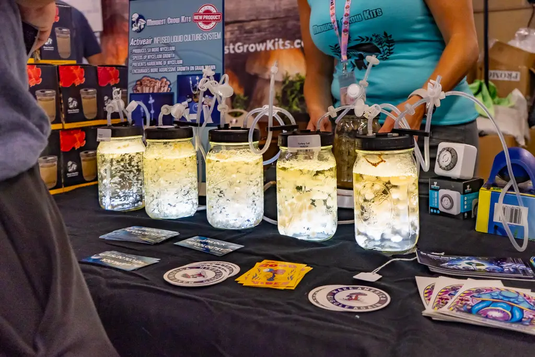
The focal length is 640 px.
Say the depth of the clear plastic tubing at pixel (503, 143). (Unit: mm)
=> Approximately 959 mm.
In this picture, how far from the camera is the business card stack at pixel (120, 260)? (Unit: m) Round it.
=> 0.97 m.
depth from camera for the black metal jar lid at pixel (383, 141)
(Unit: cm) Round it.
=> Roughly 92 cm from the viewpoint.
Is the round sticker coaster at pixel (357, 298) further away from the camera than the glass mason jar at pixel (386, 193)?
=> No
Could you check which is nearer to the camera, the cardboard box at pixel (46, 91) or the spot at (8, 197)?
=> It's the spot at (8, 197).
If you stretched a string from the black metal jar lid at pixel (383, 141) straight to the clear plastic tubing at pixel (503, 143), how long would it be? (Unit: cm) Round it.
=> Around 19 cm.
